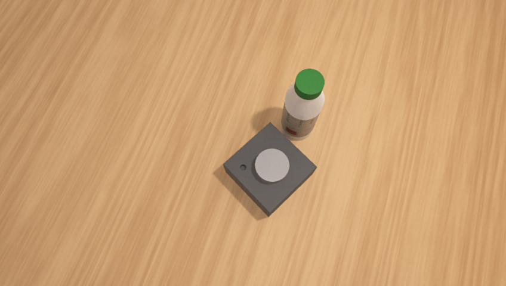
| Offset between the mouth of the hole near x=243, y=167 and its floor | 0.6 cm |
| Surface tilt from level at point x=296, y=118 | 90° |
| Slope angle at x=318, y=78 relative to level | 0° |
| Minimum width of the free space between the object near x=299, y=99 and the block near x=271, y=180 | 1.2 cm |
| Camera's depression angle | 71° |
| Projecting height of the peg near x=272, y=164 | 1.2 cm |
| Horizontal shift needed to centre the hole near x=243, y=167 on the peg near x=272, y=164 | 3.4 cm |
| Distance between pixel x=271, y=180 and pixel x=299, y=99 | 9.8 cm |
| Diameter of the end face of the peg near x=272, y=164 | 4.0 cm |
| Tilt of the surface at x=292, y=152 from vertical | 90° |
